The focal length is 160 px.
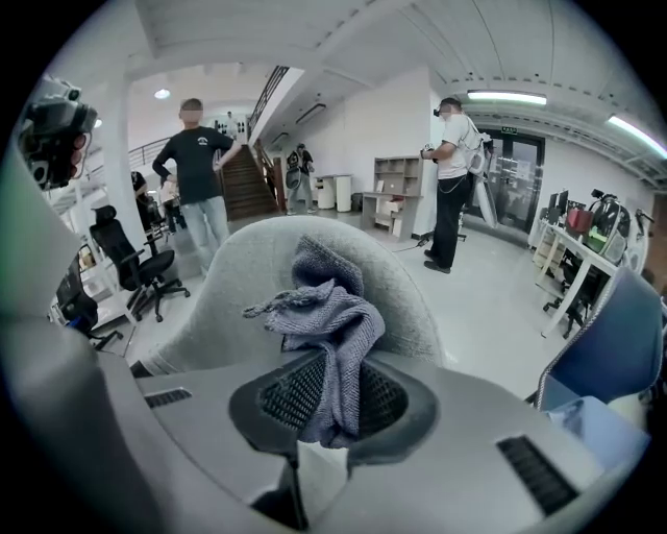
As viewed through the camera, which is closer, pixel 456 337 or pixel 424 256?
pixel 456 337

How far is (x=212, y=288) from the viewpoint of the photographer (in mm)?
179

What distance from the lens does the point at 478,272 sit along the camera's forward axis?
157.9cm

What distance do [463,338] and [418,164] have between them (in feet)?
7.894

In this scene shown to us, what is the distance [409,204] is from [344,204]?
153.8 centimetres

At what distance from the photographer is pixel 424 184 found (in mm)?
2109

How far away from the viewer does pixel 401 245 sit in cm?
232.8

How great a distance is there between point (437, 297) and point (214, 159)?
2.317m

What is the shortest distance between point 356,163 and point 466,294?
3230mm

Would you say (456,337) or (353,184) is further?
(353,184)

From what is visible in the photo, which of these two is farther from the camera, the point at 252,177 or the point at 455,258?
the point at 252,177

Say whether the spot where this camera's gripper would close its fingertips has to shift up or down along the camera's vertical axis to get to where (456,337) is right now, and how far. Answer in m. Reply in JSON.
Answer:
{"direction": "down", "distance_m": 0.412}

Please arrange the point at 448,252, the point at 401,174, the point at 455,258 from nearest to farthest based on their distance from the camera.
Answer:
the point at 448,252 → the point at 455,258 → the point at 401,174

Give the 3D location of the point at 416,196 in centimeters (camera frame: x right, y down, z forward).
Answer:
(121.4, -113.3, 213.4)

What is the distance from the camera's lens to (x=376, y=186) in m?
2.822

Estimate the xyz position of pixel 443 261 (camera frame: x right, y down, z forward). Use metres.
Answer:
(1.158, -0.103, 1.526)

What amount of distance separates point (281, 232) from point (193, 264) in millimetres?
2377

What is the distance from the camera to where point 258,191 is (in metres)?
3.982

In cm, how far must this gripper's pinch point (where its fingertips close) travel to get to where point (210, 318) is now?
19.3

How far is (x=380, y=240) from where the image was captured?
2.522 meters

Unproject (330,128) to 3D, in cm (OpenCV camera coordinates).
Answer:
(-15.2, -358.8, 319.5)

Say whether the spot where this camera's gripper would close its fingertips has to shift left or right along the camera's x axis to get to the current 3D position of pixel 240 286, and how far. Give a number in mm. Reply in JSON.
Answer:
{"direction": "left", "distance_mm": 111}

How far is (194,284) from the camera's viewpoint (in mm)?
1535

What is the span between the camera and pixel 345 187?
10.326 feet

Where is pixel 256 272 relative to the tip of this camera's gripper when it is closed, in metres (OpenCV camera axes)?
(-0.085, -0.051, 0.064)

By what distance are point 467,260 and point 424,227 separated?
0.955 meters

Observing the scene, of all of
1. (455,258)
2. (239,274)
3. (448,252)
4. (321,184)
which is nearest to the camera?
(239,274)
